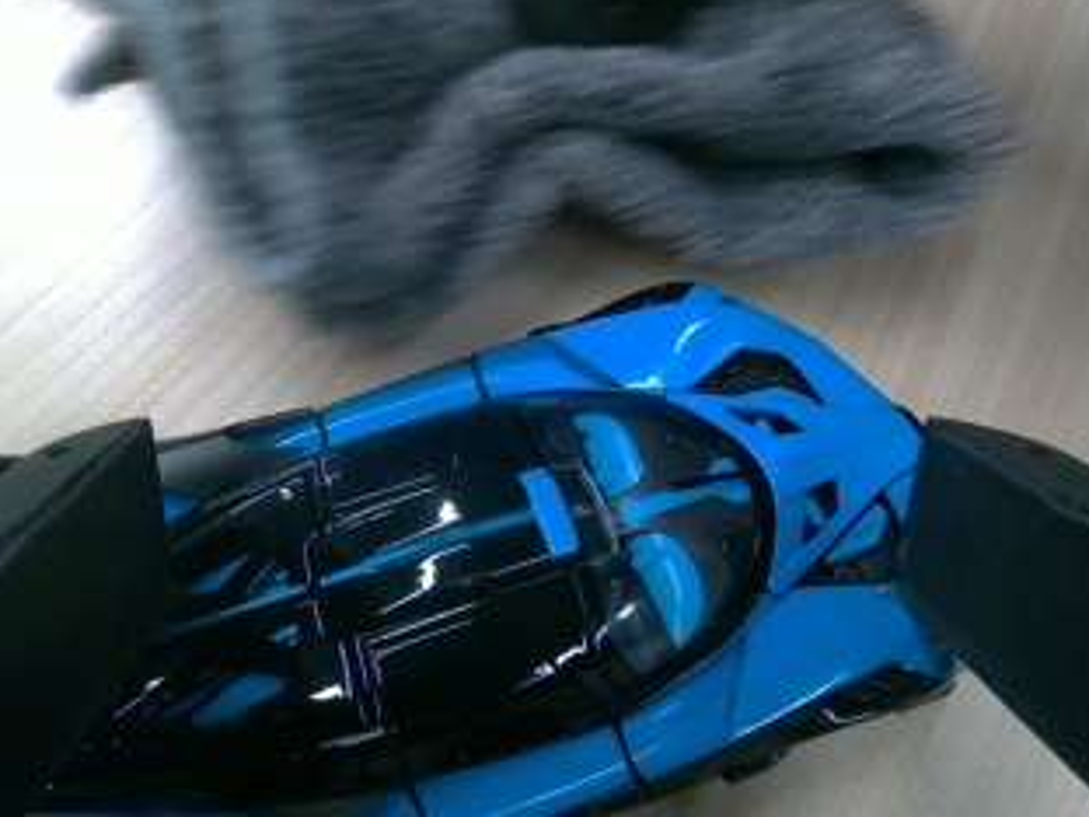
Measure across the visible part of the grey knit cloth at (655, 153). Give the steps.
Physical size ≈ 13.9 cm
Edge pixels: (190, 153), (999, 153)
Size in the image = 999 - 190 = 809 px
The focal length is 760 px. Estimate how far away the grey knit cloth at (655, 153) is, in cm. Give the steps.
Distance from the camera = focal length * physical size / size in the image = 760 * 13.9 / 809 = 13.1 cm
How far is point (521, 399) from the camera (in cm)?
11.2
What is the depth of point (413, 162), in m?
0.13
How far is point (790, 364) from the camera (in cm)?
11.5
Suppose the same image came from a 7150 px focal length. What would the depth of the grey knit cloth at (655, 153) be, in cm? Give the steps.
Distance from the camera = focal length * physical size / size in the image = 7150 * 13.9 / 809 = 122.8 cm
